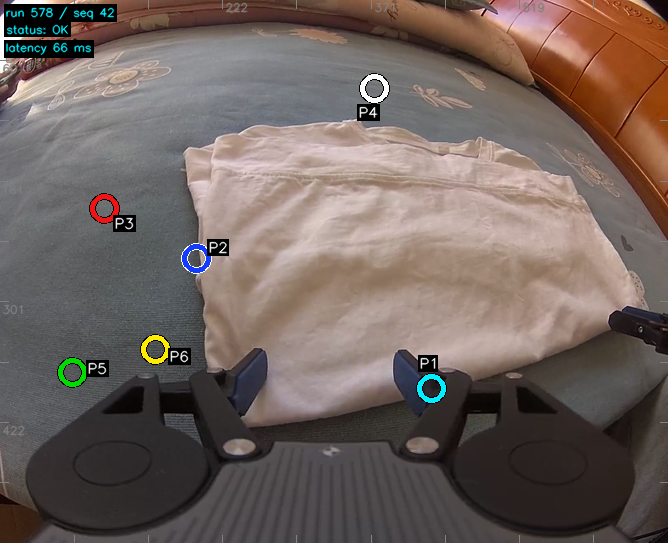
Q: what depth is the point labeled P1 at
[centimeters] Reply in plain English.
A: Looks like 10.2 cm.
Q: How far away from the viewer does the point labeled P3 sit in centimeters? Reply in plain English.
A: The point labeled P3 sits about 20.0 cm away.
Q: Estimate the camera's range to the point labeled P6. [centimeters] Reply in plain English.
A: Roughly 15.8 cm.
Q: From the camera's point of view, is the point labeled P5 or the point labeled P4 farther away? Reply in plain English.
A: I'd go with the point labeled P4.
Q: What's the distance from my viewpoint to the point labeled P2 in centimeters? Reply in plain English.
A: 19.3 cm or so.
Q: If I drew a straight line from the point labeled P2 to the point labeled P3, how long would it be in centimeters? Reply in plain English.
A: About 10.6 cm, straight-line.
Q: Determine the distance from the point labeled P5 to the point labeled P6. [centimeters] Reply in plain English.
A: They're about 6.3 cm apart.
